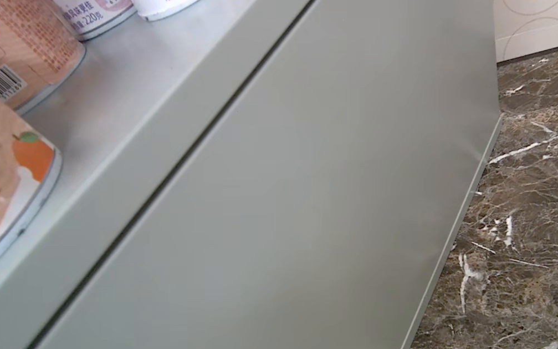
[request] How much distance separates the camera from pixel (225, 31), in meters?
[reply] 0.17
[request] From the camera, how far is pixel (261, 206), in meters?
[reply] 0.19
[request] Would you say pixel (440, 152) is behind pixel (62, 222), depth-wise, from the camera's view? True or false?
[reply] true
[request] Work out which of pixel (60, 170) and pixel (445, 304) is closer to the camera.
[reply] pixel (60, 170)
